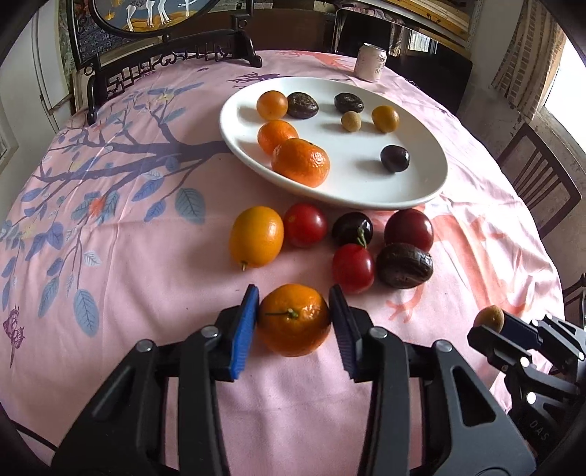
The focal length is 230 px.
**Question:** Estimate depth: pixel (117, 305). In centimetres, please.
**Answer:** Relative to the camera, pixel (117, 305) sits at a depth of 11.9cm.

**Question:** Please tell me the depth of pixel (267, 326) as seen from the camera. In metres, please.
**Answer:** Relative to the camera, pixel (267, 326) sits at a depth of 0.104m.

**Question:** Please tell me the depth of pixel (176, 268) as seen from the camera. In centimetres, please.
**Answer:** The camera is separated from pixel (176, 268) by 14.3cm.

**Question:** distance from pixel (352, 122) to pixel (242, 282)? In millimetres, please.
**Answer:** As the crow flies, pixel (352, 122) to pixel (242, 282) is 212mm.

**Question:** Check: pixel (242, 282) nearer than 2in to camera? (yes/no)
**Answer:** No

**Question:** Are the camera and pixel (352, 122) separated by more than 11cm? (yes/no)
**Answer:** Yes

